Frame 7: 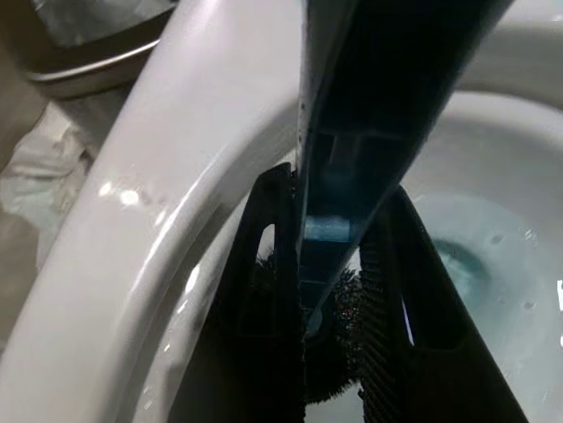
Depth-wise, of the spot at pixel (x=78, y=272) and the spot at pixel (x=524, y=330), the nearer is the spot at pixel (x=78, y=272).
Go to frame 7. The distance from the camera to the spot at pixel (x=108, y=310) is 18.4 cm.
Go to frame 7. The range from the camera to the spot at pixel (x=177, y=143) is 19.8 cm.
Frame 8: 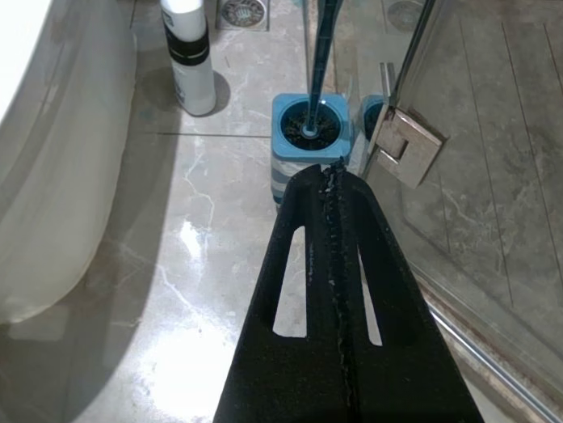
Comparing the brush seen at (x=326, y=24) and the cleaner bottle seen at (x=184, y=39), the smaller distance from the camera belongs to the brush.
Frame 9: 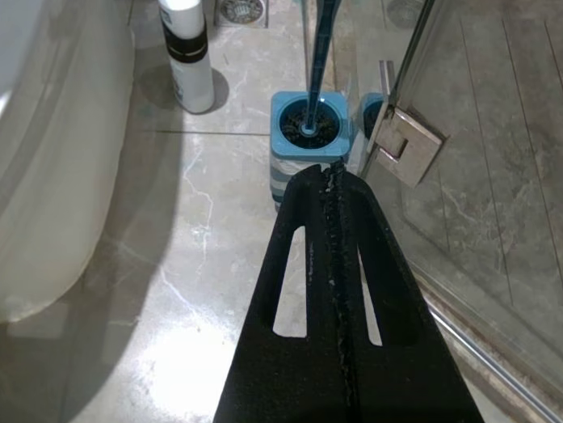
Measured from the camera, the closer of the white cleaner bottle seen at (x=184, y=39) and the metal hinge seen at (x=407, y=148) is the metal hinge.
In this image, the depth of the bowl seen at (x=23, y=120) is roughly 40.7 cm.
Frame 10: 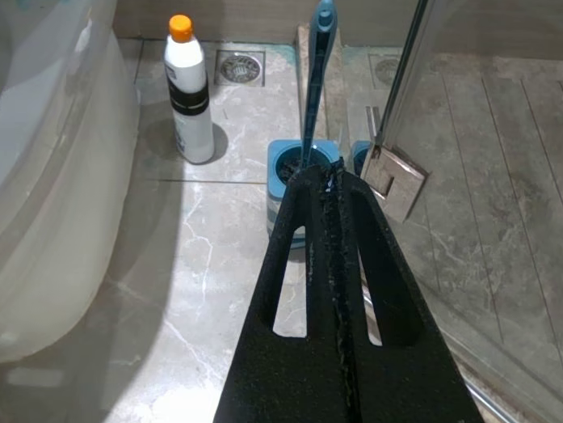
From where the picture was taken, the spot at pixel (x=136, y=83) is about 96.8 cm away.
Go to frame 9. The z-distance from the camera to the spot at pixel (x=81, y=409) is 64.2 cm.
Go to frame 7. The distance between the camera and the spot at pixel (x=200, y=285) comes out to 22.7 cm.
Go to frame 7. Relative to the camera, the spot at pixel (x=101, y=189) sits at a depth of 19.3 cm.
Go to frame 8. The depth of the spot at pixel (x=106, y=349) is 67.6 cm.
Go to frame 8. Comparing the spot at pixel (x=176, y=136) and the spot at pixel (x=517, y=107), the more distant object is the spot at pixel (x=176, y=136).
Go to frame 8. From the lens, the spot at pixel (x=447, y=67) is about 40.1 cm away.
